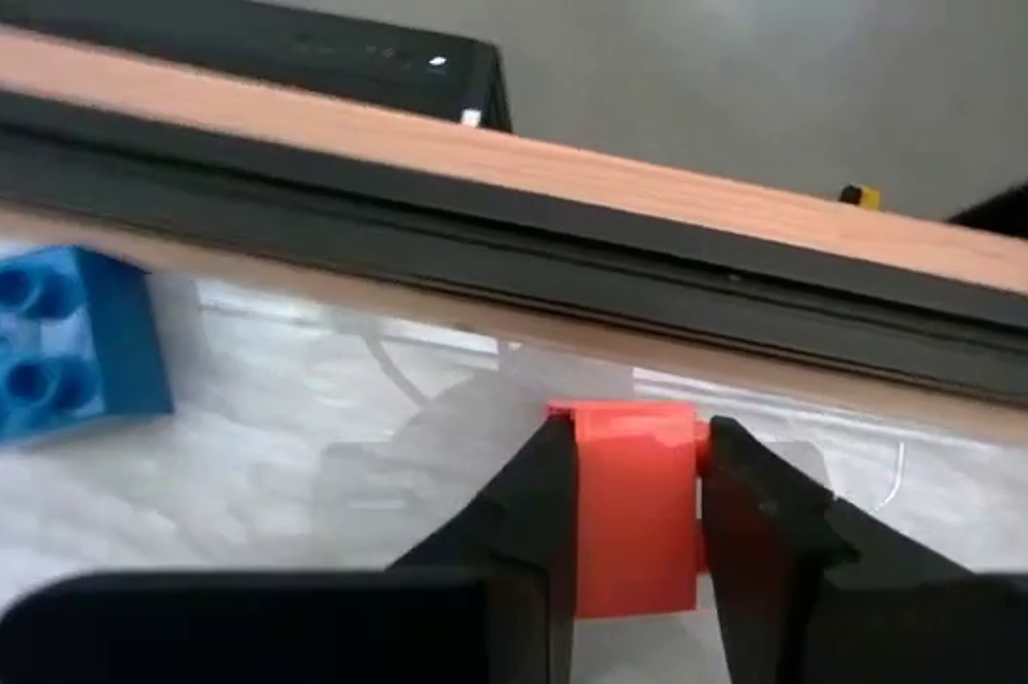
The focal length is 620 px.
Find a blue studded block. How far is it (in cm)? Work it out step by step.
Pixel: (56, 362)
Opposite edges: (41, 249), (72, 428)
Span in the image = sqrt((72 - 41)**2 + (428 - 249)**2) = 182 px
Physical span ~ 3.2 cm
Depth = focal length * physical span / span in the image = 620 * 3.2 / 182 = 10.9 cm
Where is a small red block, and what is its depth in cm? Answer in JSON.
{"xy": [632, 500], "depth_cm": 9.5}
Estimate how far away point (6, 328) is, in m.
0.106
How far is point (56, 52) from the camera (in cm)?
12.4
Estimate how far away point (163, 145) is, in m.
0.115
